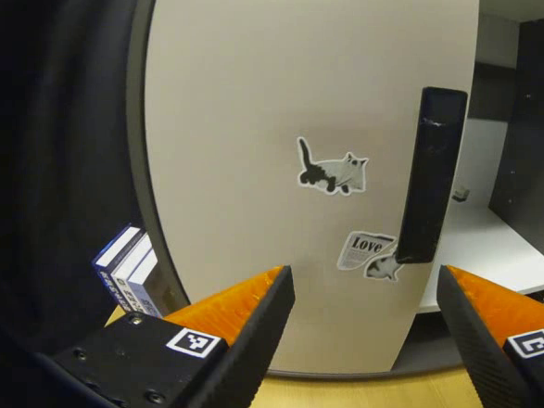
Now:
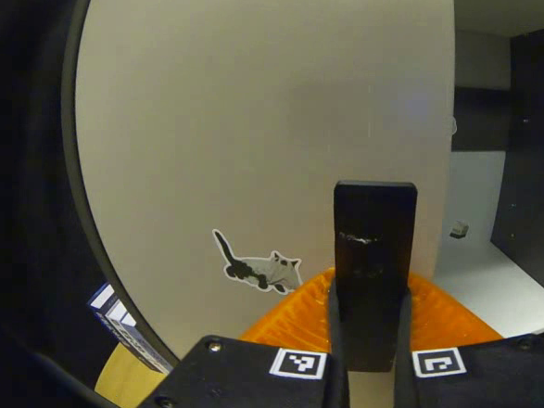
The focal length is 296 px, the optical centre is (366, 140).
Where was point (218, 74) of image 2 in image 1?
[314, 14]
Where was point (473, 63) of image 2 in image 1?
[486, 42]
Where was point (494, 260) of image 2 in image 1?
[490, 222]
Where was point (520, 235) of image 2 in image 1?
[516, 201]
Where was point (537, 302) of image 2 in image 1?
[530, 263]
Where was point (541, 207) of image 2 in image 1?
[537, 174]
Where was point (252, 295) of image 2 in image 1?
[308, 208]
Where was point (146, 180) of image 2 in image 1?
[229, 98]
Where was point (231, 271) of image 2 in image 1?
[294, 183]
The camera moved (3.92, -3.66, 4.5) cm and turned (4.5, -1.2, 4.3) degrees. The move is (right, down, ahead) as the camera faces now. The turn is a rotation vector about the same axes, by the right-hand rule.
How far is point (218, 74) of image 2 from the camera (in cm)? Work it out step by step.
Same point in image 1: (314, 14)
Lens distortion: too large to triangulate
Estimated depth: about 13.2 cm
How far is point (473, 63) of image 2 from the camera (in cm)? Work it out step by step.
Same point in image 1: (486, 42)
Lens distortion: too large to triangulate
Estimated depth: about 43.0 cm
